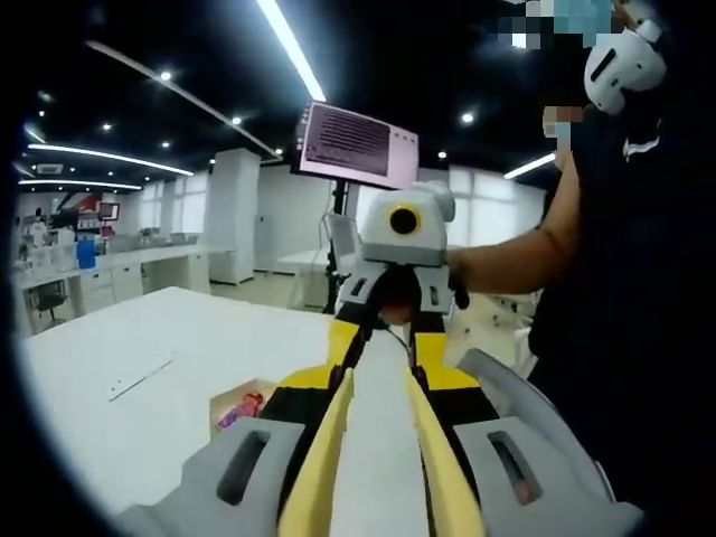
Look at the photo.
Which lies at a shorter distance from the camera: the small open box at x=239, y=405 or the surface at x=492, y=309? The small open box at x=239, y=405.
What's nearer the camera in this picture, the surface at x=330, y=190 or the stand at x=339, y=199? The stand at x=339, y=199.
how far is it the stand at x=339, y=199 to the surface at x=426, y=191
Roughly is fine. Write numbers in words. Ninety centimetres.
The surface at x=280, y=212 vs the surface at x=426, y=191, which is nearer the lens? The surface at x=426, y=191.
